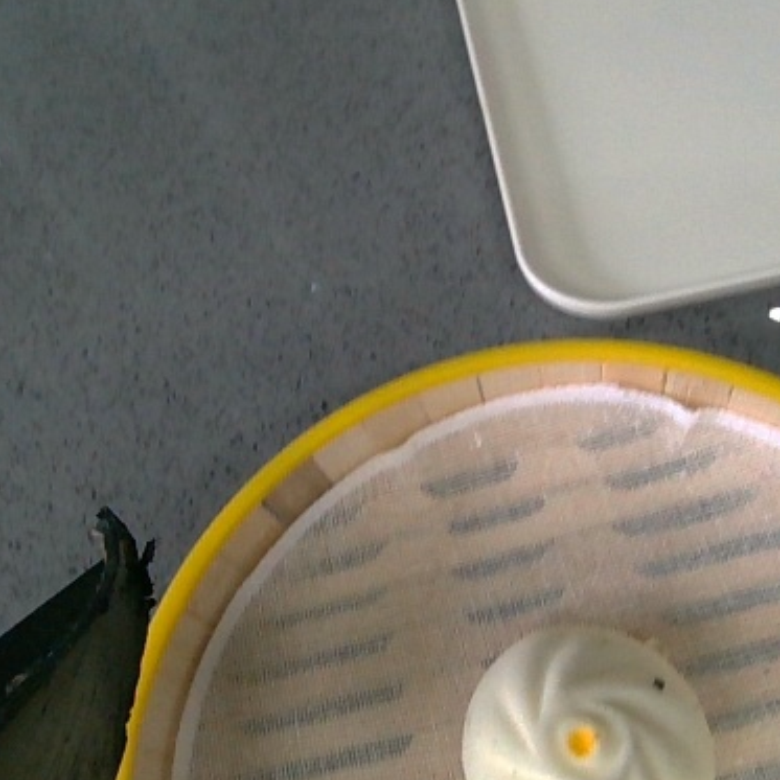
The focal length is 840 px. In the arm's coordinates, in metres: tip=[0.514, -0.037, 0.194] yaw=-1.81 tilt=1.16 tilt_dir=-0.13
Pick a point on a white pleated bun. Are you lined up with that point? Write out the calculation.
White pleated bun: at (590, 753)
Where the gripper would land if lowered straight down: (548, 763)
Error right in the image ≈ 0.010 m
Error up in the image ≈ 0.001 m
Image right, in the arm's axes = (cos(yaw), sin(yaw)) = (cos(-1.81), sin(-1.81)) = (-0.237, -0.972)
Image up, in the arm's axes = (-sin(yaw), cos(yaw)) = (0.972, -0.237)
Move = error right × image right + error up × image up = 0.010 × (-0.237, -0.972) + 0.001 × (0.972, -0.237) = (-0.001, -0.010) m
New position = tip + move = (0.514, -0.037) + (-0.001, -0.010) = (0.513, -0.047) m
Length of the move = √((-0.001)² + (-0.010)²) = 0.010 m
Lined up (within 0.02 m)? 0.010 < 0.02, so yes
